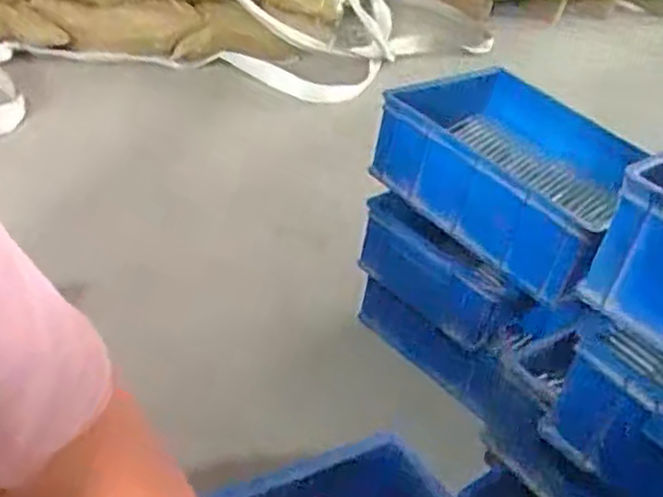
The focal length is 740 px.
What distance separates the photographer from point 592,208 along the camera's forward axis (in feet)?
3.695

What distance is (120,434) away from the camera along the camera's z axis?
1.278 feet

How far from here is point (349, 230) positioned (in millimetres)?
1384

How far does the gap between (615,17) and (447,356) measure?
74.70 inches

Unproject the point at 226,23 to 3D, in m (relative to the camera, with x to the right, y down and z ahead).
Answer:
(-0.254, -0.543, 1.779)

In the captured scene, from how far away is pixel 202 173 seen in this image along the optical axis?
153.3cm

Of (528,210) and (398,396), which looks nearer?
(528,210)

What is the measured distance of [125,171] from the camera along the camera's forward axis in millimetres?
1565

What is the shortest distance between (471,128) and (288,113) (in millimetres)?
571

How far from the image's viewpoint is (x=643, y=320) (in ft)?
2.293

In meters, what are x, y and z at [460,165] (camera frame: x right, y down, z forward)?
(0.179, -0.115, 1.016)

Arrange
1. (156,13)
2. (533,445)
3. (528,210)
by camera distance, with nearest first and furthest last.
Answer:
(533,445), (528,210), (156,13)

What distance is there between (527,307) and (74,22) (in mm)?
1240

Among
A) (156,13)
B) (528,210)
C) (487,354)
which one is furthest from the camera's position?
(156,13)

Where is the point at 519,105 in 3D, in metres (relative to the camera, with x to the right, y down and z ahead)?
(0.304, -0.232, 1.186)

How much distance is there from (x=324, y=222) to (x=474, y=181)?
45.6cm

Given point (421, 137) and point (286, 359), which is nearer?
point (421, 137)

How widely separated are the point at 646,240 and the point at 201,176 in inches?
40.99

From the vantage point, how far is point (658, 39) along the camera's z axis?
8.640 feet

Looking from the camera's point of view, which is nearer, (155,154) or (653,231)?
(653,231)

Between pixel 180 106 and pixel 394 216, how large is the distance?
0.707 meters

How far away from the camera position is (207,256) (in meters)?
1.478

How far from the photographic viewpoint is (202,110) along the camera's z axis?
162.5 cm
